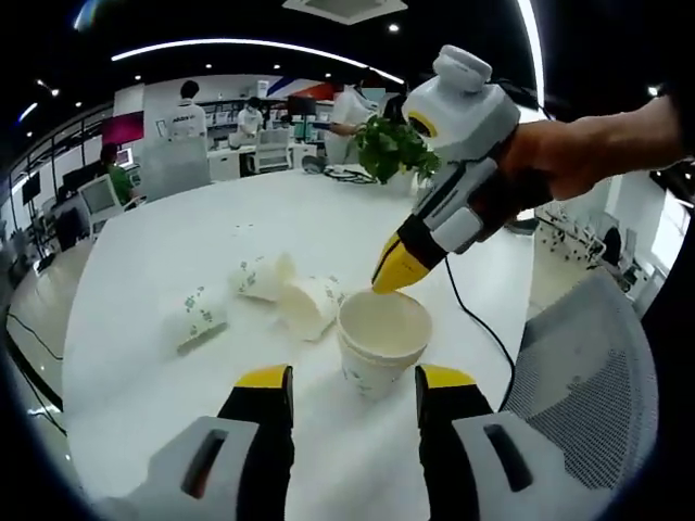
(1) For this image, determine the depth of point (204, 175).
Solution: About 119.1 cm.
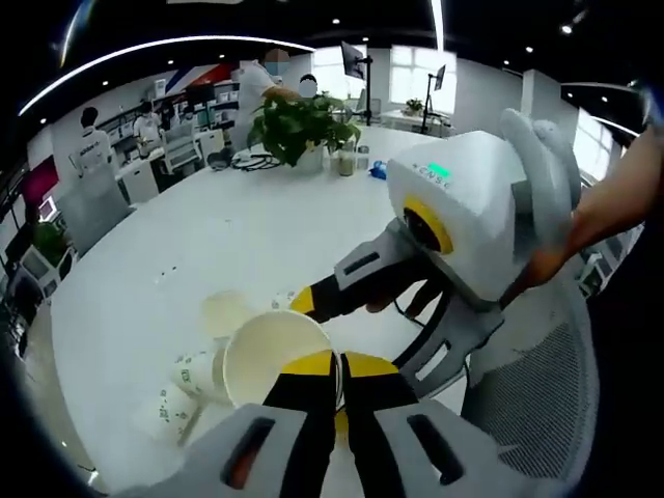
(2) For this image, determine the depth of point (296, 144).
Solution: About 66.3 cm.
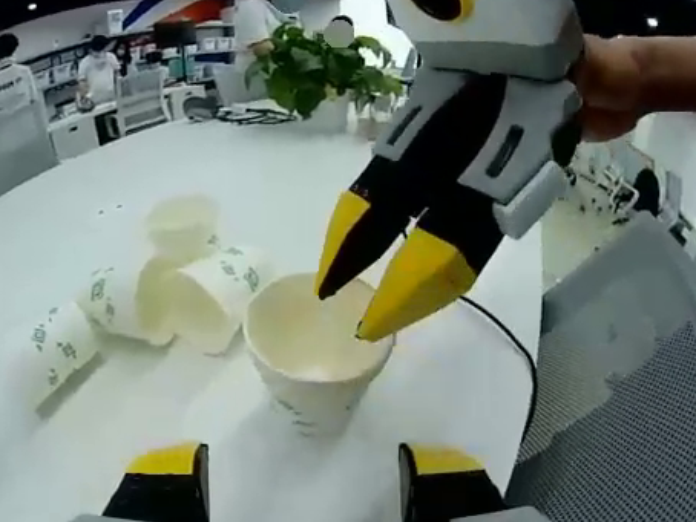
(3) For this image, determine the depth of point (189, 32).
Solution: About 301.0 cm.
